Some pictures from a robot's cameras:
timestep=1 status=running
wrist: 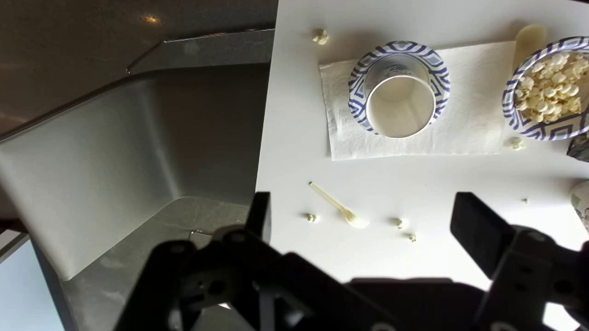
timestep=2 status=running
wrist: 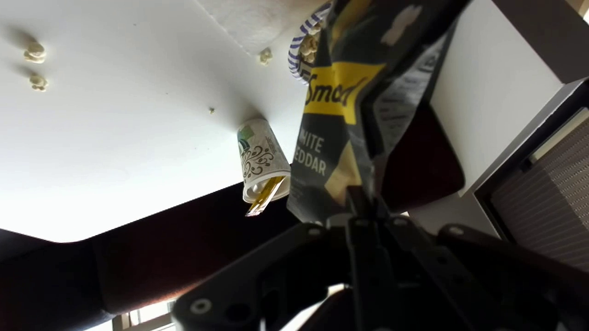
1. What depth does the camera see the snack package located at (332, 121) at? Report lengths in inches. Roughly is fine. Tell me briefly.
I'd estimate 6 in.
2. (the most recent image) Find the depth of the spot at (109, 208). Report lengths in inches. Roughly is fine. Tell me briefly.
About 27 in.
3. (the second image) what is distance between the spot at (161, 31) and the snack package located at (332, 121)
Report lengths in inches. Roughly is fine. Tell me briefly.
Approximately 12 in.
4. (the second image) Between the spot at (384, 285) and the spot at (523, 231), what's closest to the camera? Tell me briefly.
The spot at (384, 285), by the look of it.
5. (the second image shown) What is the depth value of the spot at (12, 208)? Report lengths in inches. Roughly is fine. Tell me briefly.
23 in, roughly.
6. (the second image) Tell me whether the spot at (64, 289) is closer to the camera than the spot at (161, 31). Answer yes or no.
no
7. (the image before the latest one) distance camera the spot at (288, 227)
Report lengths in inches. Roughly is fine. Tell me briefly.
Around 29 in.
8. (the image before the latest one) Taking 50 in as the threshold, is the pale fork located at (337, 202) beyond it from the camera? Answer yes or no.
no
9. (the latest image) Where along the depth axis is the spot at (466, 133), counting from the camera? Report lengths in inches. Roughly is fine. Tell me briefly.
The spot at (466, 133) sits about 40 in away.
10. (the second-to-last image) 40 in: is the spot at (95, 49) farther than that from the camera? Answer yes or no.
yes
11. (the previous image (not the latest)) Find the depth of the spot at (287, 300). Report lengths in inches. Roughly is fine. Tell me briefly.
Around 3 in.
